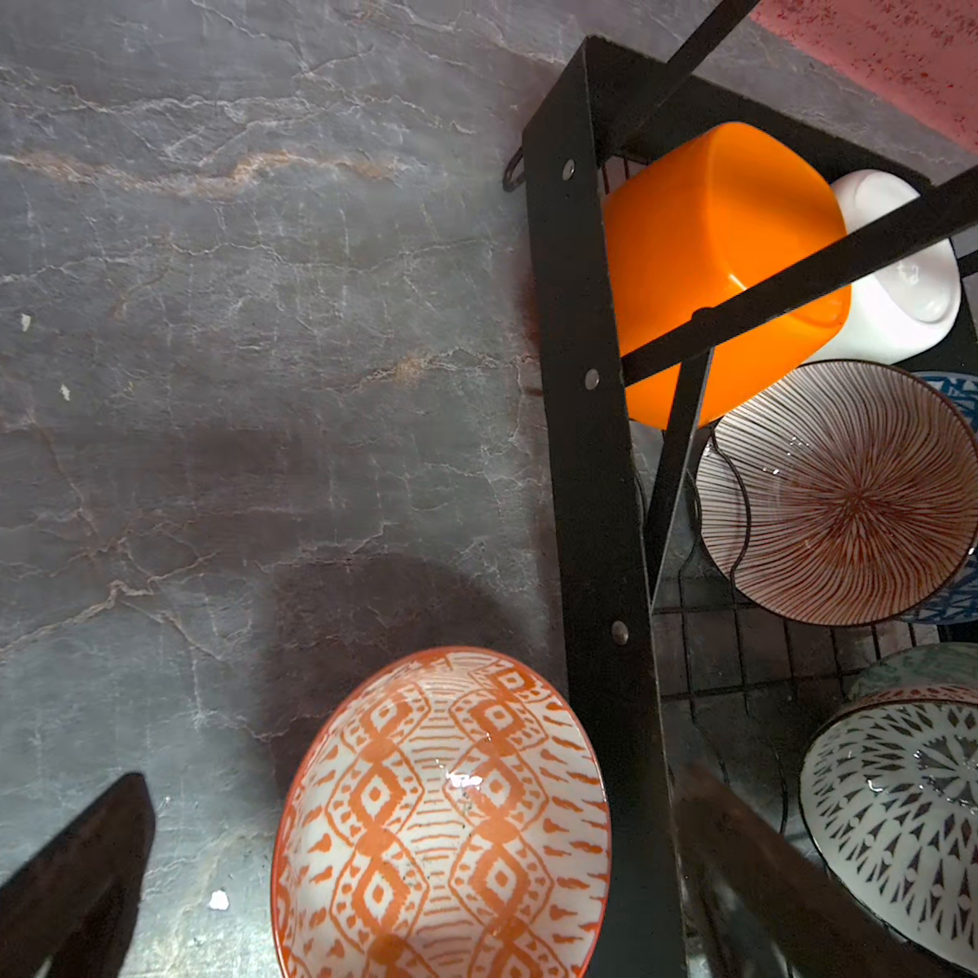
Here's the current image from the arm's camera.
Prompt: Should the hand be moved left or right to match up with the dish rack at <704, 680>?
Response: Right

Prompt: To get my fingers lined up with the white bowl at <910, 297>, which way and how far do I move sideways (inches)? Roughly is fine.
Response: Right by 11 in

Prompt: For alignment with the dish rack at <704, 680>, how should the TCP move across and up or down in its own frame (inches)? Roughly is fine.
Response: Right by 6 in, down by 5 in

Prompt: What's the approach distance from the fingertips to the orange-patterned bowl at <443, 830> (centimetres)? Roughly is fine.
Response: Around 7 cm

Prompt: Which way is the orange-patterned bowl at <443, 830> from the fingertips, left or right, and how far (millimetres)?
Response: Right by 12 mm

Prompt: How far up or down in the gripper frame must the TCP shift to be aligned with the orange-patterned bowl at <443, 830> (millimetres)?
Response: Down by 123 mm

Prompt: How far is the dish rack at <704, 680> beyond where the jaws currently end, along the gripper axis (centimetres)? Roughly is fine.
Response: Around 14 cm

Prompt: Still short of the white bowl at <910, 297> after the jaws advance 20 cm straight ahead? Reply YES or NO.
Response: YES

